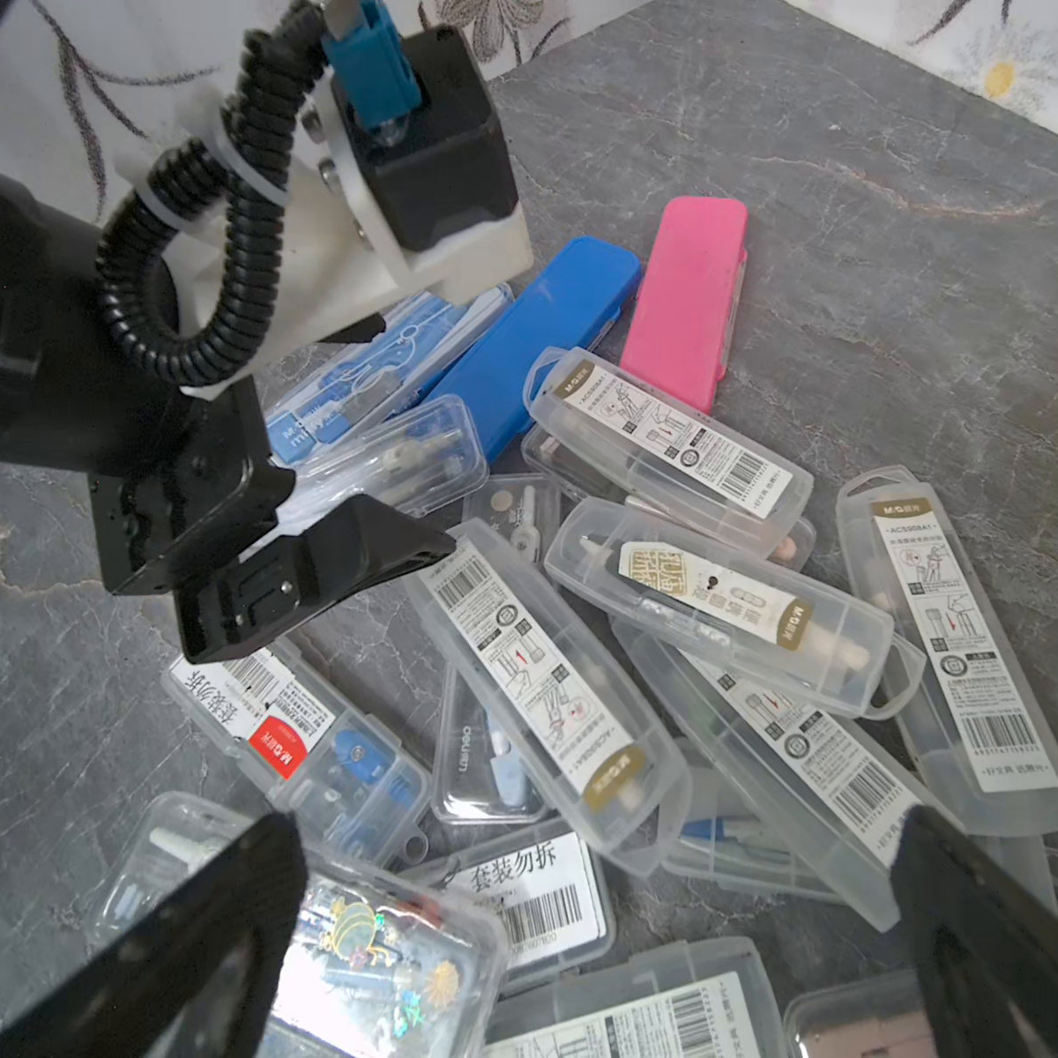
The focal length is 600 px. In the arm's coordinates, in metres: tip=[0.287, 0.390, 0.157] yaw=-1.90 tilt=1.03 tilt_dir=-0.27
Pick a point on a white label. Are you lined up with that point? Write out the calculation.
White label: pixel (994, 725)
Spot straight below the gripper: (629, 890)
Gap right in the picture ≈ 0.123 m
Gap up in the picture ≈ 0.042 m
Picture right, in the arm's axes = (cos(yaw), sin(yaw)) = (cos(-1.90), sin(-1.90)) = (-0.323, -0.946)
Picture up, in the arm's axes = (-sin(yaw), cos(yaw)) = (0.946, -0.323)
Move = gap right × picture right + gap up × picture up = 0.123 × (-0.323, -0.946) + 0.042 × (0.946, -0.323) = (0.000, -0.130) m
Target = tip + move = (0.287, 0.390) + (0.000, -0.130) = (0.287, 0.260) m
Distance to move = √(0.000² + (-0.130)²) = 0.130 m
Lined up (within 0.02 m)? 0.130 ≥ 0.02, so no
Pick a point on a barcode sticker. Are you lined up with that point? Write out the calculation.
Barcode sticker: pixel (701, 453)
Spot straight below the gripper: (629, 890)
Gap right in the picture ≈ 0.039 m
Gap up in the picture ≈ 0.150 m
Picture right, in the arm's axes = (cos(yaw), sin(yaw)) = (cos(-1.90), sin(-1.90)) = (-0.323, -0.946)
Picture up, in the arm's axes = (-sin(yaw), cos(yaw)) = (0.946, -0.323)
Move = gap right × picture right + gap up × picture up = 0.039 × (-0.323, -0.946) + 0.150 × (0.946, -0.323) = (0.129, -0.085) m
Target = tip + move = (0.287, 0.390) + (0.129, -0.085) = (0.416, 0.305) m
Distance to move = √(0.129² + (-0.085)²) = 0.154 m
Lined up (within 0.02 m)? 0.154 ≥ 0.02, so no
